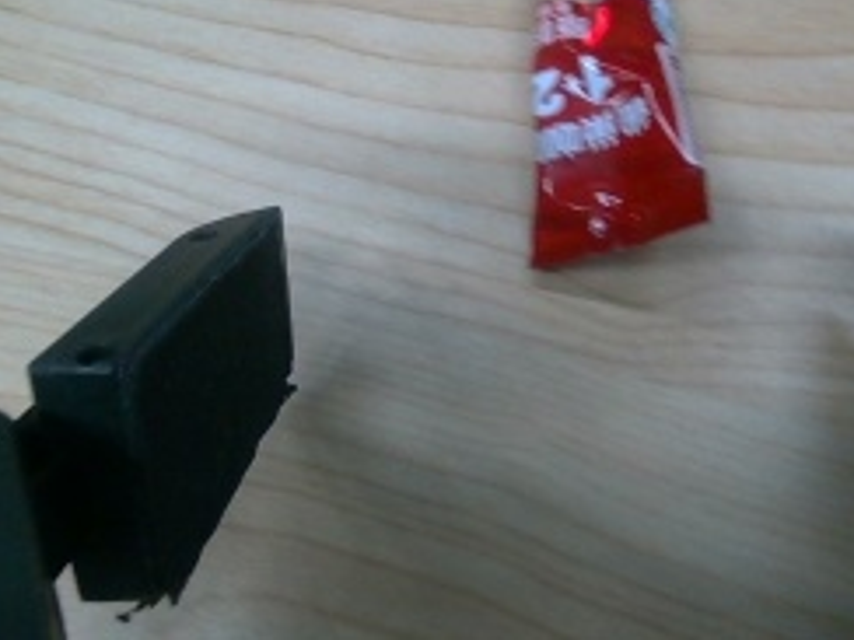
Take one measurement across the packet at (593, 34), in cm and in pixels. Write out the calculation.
True size ≈ 2.2 cm
Opposite edges: (537, 34), (677, 34)
Apparent size = 677 - 537 = 140 px
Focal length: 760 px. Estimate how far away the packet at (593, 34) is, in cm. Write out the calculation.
Depth = focal length × true size / apparent size = 760 × 2.2 / 140 = 11.9 cm
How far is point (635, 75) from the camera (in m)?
0.112
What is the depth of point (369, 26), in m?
0.136
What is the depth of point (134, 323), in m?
0.065
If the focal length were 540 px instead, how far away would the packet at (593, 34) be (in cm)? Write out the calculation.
Depth = focal length × true size / apparent size = 540 × 2.2 / 140 = 8.5 cm
